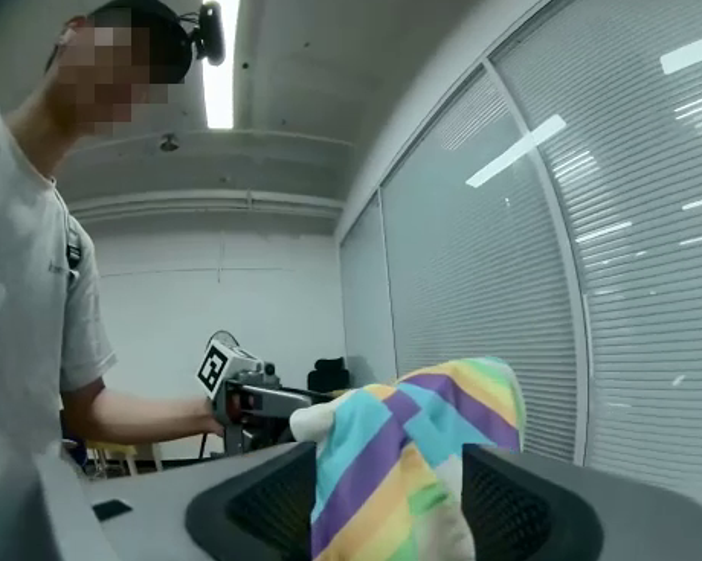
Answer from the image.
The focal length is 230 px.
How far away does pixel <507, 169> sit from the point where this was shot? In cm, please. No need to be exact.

71 cm

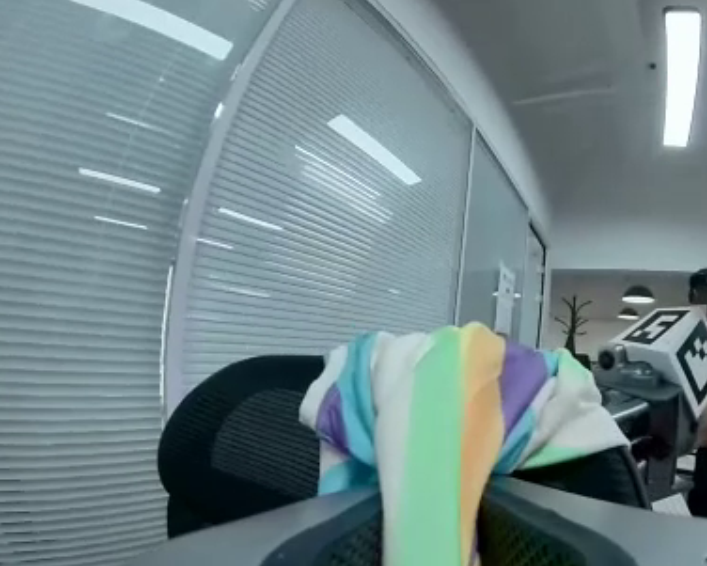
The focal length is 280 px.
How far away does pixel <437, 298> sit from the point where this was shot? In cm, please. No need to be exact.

118 cm

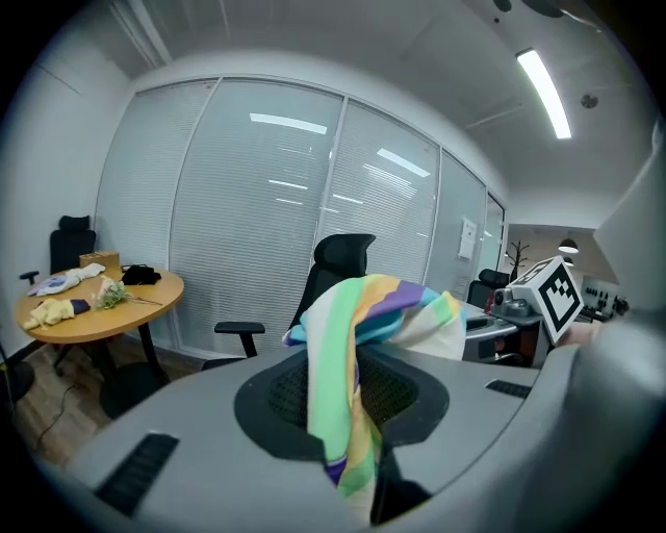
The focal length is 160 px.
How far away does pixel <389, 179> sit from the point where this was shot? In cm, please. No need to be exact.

117 cm

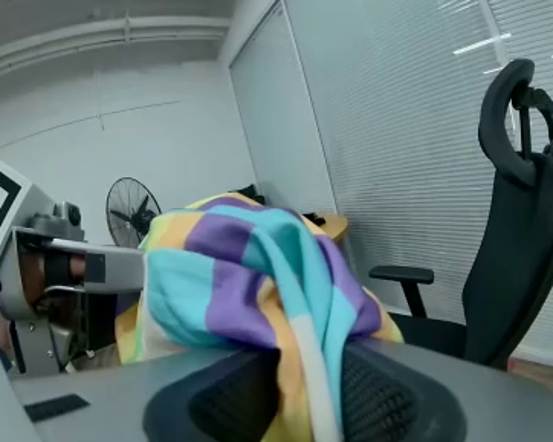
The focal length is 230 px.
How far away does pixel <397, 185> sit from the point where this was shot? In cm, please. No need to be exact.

104 cm

